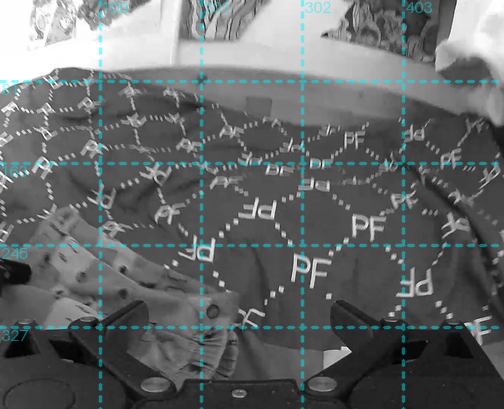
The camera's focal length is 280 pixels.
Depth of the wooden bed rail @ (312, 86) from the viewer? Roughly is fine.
About 46 centimeters.
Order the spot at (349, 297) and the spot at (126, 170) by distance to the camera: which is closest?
The spot at (349, 297).
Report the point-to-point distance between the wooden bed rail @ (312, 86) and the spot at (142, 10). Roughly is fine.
About 42 centimeters.
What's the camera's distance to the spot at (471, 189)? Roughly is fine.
About 26 centimeters.
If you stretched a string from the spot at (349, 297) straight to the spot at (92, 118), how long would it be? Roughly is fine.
About 43 centimeters.
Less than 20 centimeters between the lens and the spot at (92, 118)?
Nope.
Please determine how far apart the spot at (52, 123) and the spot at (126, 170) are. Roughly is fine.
About 17 centimeters.
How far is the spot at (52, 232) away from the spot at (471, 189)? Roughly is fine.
About 44 centimeters.
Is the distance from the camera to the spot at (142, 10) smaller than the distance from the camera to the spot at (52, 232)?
Nope.
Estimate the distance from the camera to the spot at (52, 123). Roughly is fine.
About 34 centimeters.
